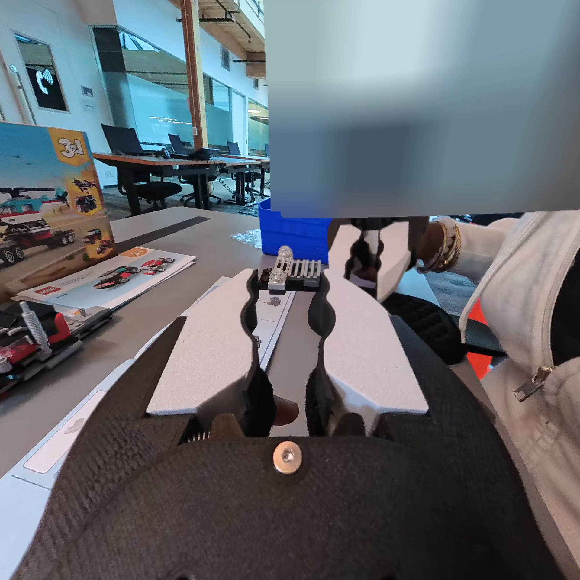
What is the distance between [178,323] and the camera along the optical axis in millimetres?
89

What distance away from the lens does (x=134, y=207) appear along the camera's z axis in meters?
2.320

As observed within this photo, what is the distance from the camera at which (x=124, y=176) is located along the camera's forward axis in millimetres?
2225

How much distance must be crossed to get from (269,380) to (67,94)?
587.5 cm

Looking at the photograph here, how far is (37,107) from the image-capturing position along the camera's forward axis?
3501 mm

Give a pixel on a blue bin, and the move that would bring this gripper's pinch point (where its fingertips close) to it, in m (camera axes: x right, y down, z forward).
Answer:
(291,232), offset (0.004, -0.100, 0.320)

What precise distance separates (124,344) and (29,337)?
7.0cm

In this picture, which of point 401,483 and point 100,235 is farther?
point 100,235

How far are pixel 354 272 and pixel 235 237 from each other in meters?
0.369

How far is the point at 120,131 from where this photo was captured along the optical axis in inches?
100.60

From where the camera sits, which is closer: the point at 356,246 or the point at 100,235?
the point at 356,246

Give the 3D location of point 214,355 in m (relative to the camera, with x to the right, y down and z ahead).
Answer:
(-0.024, 0.021, 0.077)

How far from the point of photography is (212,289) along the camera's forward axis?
14.27 inches

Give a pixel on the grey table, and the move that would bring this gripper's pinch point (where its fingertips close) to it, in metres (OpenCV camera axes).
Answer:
(150, 317), offset (-0.167, 0.042, 0.150)

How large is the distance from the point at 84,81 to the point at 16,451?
19.907ft

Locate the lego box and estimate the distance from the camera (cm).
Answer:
[47, 194], 31.6 cm

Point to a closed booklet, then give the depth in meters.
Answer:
[110,279], 0.362 meters

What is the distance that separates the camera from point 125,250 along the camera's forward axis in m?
0.471

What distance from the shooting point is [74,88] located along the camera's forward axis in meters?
3.856

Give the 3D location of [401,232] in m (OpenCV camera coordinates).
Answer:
(0.108, -0.056, 0.236)

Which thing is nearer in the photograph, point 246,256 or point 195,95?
point 246,256
